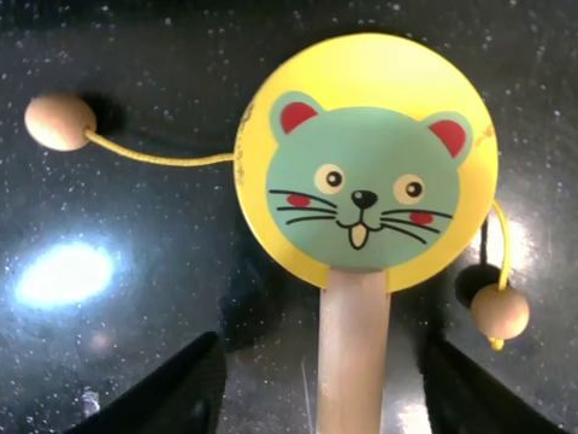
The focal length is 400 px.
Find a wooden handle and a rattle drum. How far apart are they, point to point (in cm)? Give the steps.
Wooden handle: at (353, 361), depth ≈ 7.3 cm
Rattle drum: at (360, 181), depth ≈ 7.0 cm
Difference across the image ≈ 3.3 cm
Depth difference = 7.3 - 7.0 = 0.3 cm
Total distance = √(difference across the image² + depth difference²) = √(3.3² + 0.3²) = 3.3 cm
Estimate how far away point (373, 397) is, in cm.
7.5
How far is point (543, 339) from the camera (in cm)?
9.2
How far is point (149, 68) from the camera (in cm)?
8.0
